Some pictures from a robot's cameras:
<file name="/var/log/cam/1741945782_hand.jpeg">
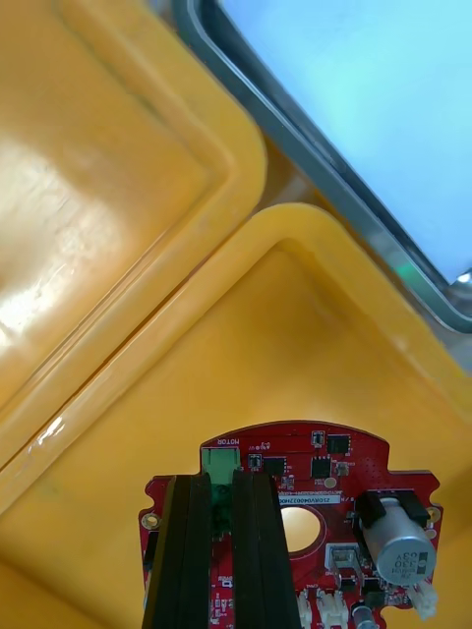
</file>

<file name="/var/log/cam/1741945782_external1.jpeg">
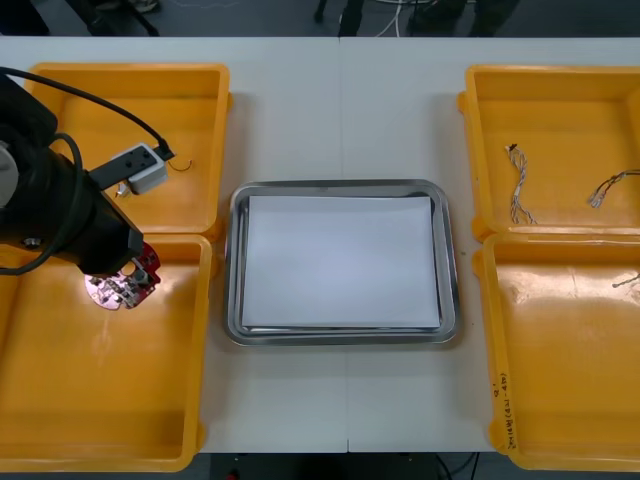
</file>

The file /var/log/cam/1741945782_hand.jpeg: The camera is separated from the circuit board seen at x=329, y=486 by 12 cm.
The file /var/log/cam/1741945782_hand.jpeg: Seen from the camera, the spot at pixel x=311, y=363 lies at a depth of 25 cm.
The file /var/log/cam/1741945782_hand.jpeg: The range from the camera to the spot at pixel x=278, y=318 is 24 cm.
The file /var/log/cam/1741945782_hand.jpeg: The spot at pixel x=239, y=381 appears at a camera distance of 25 cm.
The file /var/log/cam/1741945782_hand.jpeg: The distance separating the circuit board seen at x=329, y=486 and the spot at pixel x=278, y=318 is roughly 13 cm.
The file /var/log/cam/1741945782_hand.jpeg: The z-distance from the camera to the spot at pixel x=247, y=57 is 20 cm.
